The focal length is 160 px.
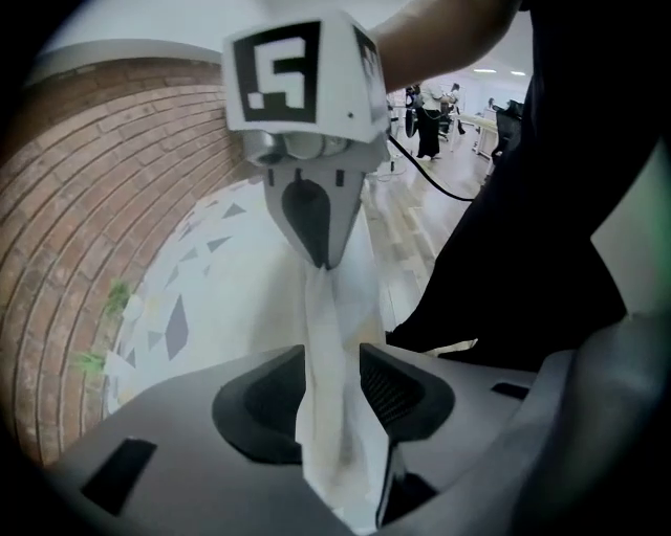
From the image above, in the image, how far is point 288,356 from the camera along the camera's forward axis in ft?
0.26

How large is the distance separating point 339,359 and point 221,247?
30.0 centimetres

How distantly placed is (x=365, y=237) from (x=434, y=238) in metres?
1.21

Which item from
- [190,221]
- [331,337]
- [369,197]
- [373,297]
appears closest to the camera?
[331,337]

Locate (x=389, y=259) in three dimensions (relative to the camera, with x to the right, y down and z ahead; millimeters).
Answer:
(415, -70, 1097)

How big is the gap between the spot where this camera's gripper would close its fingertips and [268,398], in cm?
6.8

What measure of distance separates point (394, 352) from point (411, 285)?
100.4 cm

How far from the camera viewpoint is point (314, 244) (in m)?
0.17

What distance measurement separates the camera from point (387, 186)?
1.69m

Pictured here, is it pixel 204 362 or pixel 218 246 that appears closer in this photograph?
pixel 204 362

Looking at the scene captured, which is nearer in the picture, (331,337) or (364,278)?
(331,337)

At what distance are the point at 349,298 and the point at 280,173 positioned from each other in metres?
0.14

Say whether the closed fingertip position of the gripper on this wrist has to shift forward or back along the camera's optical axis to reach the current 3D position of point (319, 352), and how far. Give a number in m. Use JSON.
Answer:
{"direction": "forward", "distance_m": 0.031}

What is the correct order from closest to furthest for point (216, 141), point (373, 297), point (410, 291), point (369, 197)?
point (373, 297)
point (216, 141)
point (410, 291)
point (369, 197)

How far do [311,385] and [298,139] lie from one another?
198 mm

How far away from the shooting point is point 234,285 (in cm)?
21.4

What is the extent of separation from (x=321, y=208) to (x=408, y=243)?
115.5cm

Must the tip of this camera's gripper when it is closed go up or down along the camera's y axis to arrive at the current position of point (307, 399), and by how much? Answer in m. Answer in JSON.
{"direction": "down", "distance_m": 0.065}

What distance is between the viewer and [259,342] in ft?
0.52

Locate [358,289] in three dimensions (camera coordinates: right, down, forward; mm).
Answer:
(30, 23, 176)

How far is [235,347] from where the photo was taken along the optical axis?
0.518 ft

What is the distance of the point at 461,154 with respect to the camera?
7.053ft

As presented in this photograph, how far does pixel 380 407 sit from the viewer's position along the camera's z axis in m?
0.07

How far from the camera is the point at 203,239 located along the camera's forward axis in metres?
0.32

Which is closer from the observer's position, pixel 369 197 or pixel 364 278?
pixel 364 278

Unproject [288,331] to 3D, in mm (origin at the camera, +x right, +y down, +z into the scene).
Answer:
(-46, 68, 160)

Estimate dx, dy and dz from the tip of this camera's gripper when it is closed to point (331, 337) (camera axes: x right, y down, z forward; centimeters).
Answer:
(-0.8, 1.4, 3.6)
